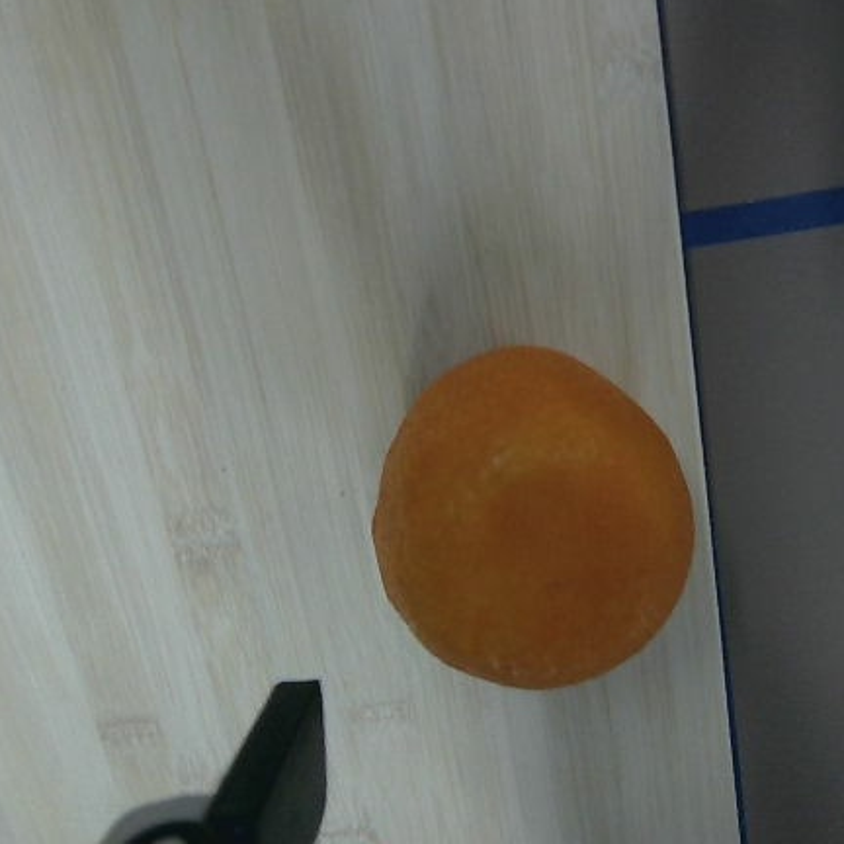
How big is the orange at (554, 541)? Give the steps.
Physical size ≈ 7.2 cm
Edge pixels: (401, 427), (661, 622)
Size in pixels = √((661 - 401)² + (622 - 427)²) = 325 px
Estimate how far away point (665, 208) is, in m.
0.23
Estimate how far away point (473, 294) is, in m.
0.24
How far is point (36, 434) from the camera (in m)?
0.24
